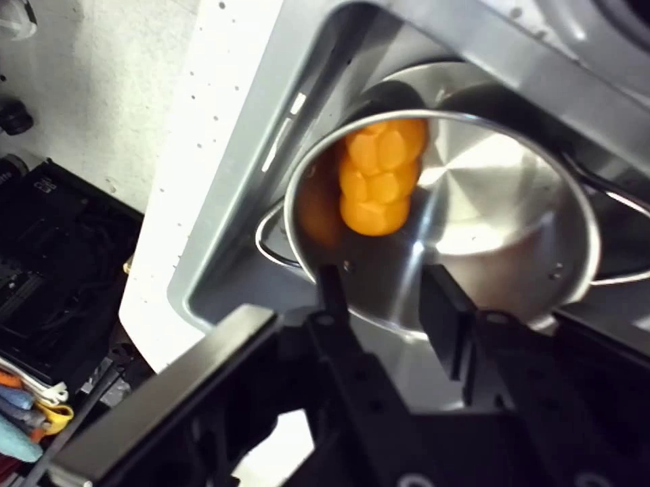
From where the camera stands, is the surface at (7,333) or the pot near (464,217) closer? Use a full sentence.
The nearer to the camera, of the surface at (7,333) and the pot near (464,217), is the pot near (464,217).
Compared with the surface at (22,209), is the surface at (96,440) farther from the camera?
no
depth of the surface at (9,108)
A rough figure will do. Use a full sentence.
The surface at (9,108) lies at roughly 115 centimeters from the camera.
What's the 3D distance the surface at (84,356) to the surface at (9,108)? A rough figure will do. Use a full sentence.
In the real scene, the surface at (84,356) and the surface at (9,108) are separated by 62 centimeters, point to point.
Given 40 centimeters, is the surface at (254,39) nearer the camera than that?
yes
